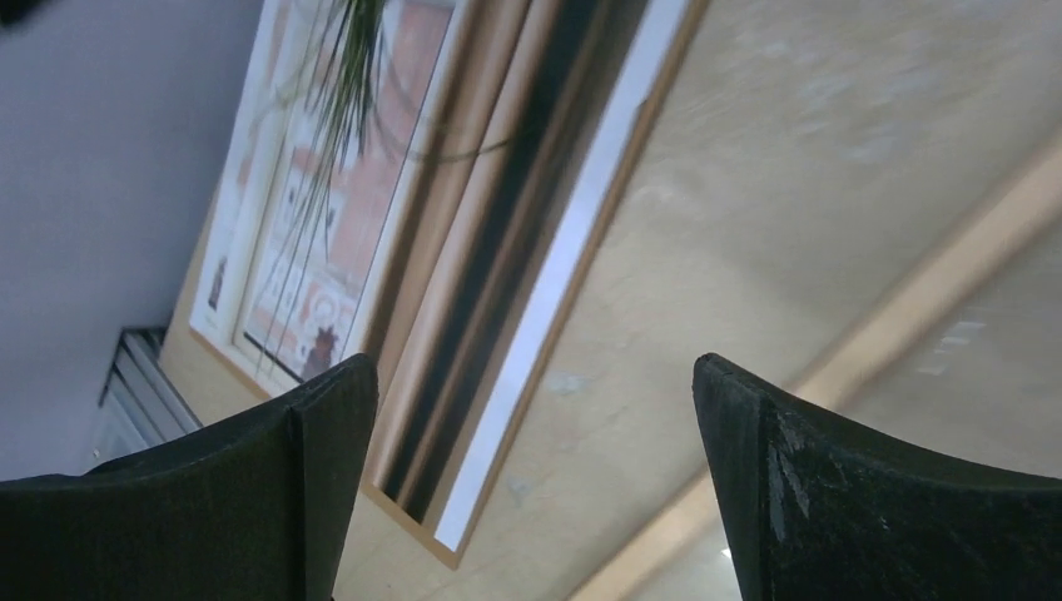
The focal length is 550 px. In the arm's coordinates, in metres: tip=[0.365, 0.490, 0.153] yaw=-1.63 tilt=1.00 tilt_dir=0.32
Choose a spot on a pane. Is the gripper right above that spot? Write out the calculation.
Pane: at (318, 243)
Spot straight below the gripper: (669, 342)
Gap right in the picture ~ -0.239 m
Gap up in the picture ~ 0.060 m
Picture right, in the arm's axes = (cos(yaw), sin(yaw)) = (cos(-1.63), sin(-1.63)) = (-0.059, -0.998)
Picture up, in the arm's axes = (-sin(yaw), cos(yaw)) = (0.998, -0.059)
Move = gap right * picture right + gap up * picture up = -0.239 * (-0.059, -0.998) + 0.060 * (0.998, -0.059) = (0.074, 0.235) m
Target = tip + move = (0.365, 0.490) + (0.074, 0.235) = (0.439, 0.725) m
Length of the move = sqrt(0.074**2 + 0.235**2) = 0.246 m
Lined up (within 0.02 m)? 0.246 >= 0.02, so no
